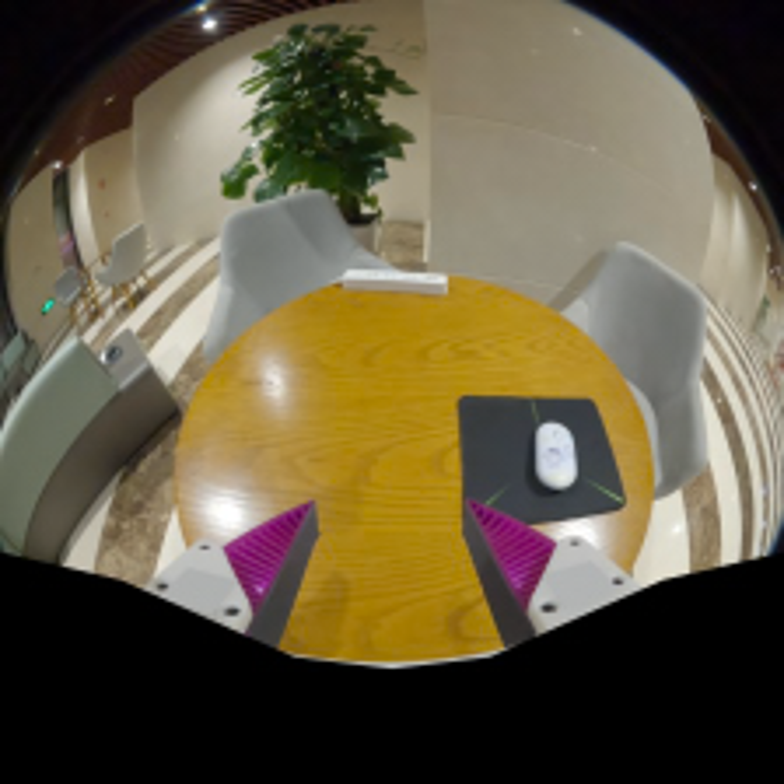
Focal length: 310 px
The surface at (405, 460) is 0 inches above the table.
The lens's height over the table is 14 inches.
